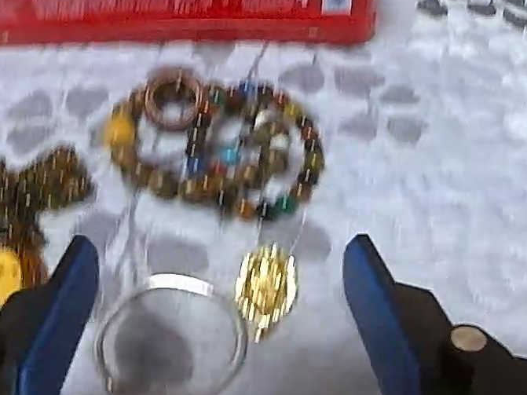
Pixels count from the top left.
Q1. Give your best guess for how wide the gold pendant @ (265, 290) is.
A1. 0.025 m

